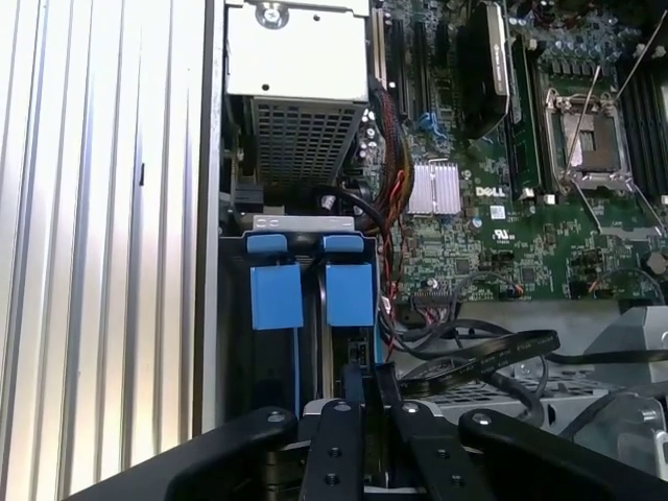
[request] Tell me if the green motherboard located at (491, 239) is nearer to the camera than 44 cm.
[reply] yes
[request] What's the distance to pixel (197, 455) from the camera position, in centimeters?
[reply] Somewhere near 8.4 cm.
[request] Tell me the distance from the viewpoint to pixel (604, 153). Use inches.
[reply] The depth is 14.6 in.
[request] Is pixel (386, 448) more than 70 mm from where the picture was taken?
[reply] yes
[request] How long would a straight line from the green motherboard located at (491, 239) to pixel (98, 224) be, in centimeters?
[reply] Straight line: 31.1 cm.
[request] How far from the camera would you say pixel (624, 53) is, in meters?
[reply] Approximately 0.390 m.
